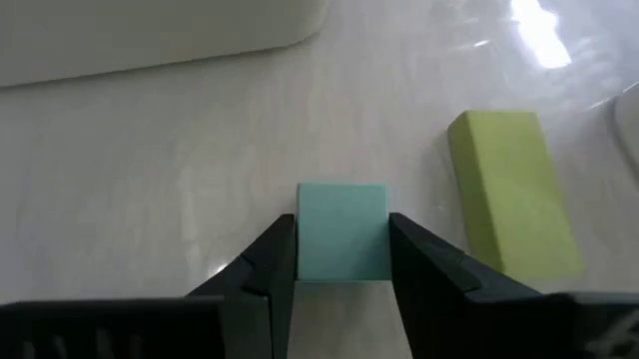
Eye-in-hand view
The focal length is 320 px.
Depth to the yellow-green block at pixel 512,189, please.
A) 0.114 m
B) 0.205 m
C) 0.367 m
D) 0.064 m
A
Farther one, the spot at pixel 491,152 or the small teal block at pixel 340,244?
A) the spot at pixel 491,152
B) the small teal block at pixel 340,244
A
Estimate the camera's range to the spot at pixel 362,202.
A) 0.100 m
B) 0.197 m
A
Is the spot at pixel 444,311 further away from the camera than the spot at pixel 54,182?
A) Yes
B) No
B
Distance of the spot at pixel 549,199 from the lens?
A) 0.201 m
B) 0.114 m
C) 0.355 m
B
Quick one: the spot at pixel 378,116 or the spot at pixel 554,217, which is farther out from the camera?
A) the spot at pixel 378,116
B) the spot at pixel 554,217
A
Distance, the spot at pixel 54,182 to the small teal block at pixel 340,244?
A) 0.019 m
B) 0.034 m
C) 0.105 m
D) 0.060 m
C
